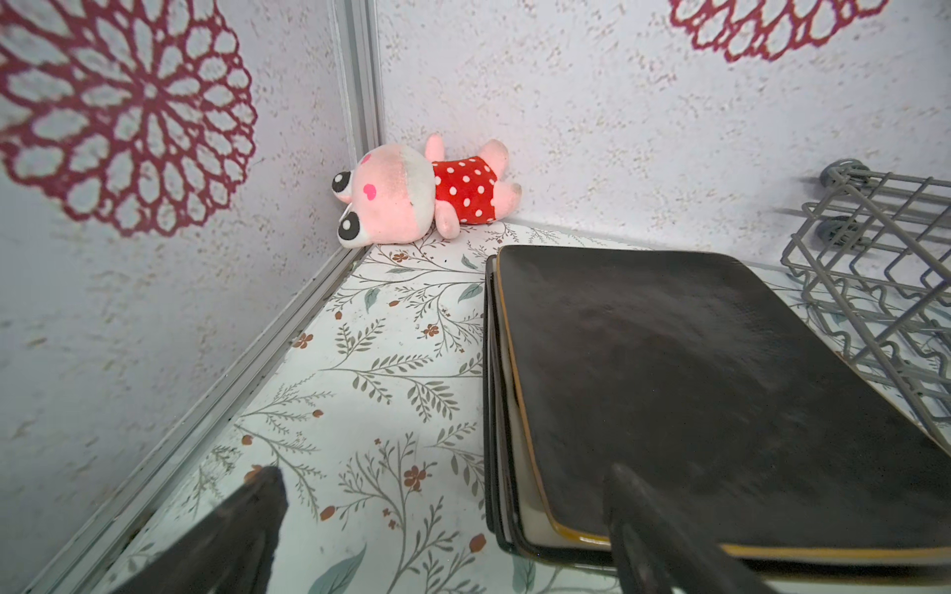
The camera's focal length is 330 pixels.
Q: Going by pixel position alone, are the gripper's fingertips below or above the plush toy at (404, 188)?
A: The gripper's fingertips appear below the plush toy at (404, 188) in the image.
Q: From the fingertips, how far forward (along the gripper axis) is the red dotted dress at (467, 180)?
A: 12.5 in or so.
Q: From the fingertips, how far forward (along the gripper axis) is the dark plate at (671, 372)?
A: 3.5 in or so.
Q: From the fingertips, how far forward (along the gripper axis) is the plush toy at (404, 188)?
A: 11.2 in or so.
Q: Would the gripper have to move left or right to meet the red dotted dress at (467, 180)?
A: Right.
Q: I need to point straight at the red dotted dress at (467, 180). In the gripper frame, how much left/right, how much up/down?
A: It's 1.1 in right and 1.1 in up.
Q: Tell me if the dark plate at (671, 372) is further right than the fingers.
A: Yes
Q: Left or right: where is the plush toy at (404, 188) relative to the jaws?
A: Left, judging by the image.
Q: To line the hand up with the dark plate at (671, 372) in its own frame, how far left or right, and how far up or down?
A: Shift 5.2 in right and 1.4 in down.
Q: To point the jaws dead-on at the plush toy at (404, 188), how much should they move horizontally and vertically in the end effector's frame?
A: It's 1.5 in left and 1.0 in up.
